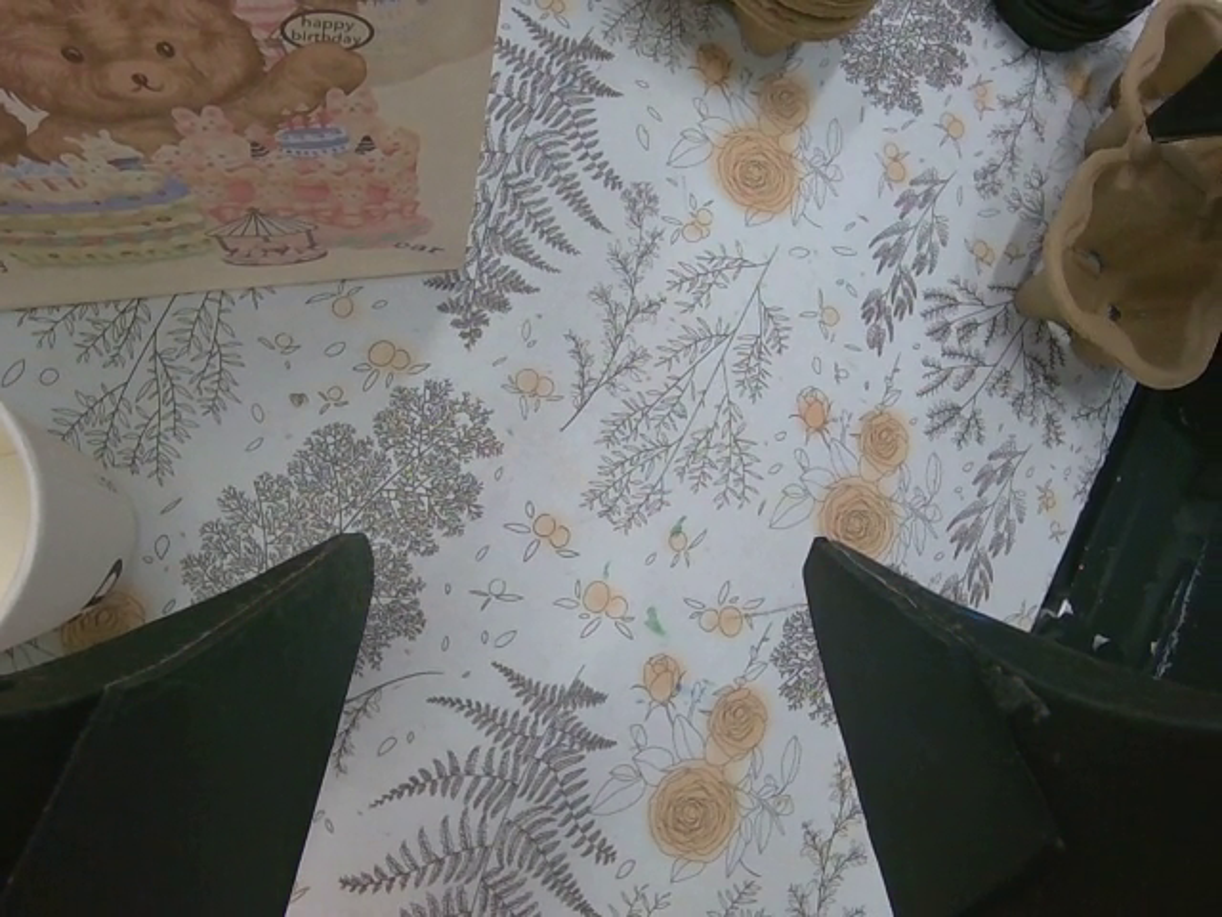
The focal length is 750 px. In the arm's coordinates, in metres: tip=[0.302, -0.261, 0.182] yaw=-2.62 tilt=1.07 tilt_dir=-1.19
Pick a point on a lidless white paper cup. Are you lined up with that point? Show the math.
Lidless white paper cup: pixel (65, 516)
Where the gripper would land, going straight down: (492, 575)
Gap right in the picture: about -0.119 m
Gap up in the picture: about 0.011 m
Picture right, in the arm's axes = (cos(yaw), sin(yaw)) = (cos(-2.62), sin(-2.62)) = (-0.867, -0.498)
Picture up, in the arm's axes = (-sin(yaw), cos(yaw)) = (0.498, -0.867)
Move = gap right * picture right + gap up * picture up = -0.119 * (-0.867, -0.498) + 0.011 * (0.498, -0.867) = (0.109, 0.050) m
Target = tip + move = (0.302, -0.261) + (0.109, 0.050) = (0.411, -0.211) m
Length of the move = sqrt(0.109^2 + 0.050^2) = 0.120 m
Lined up (within 0.02 m)? 0.120 >= 0.02, so no
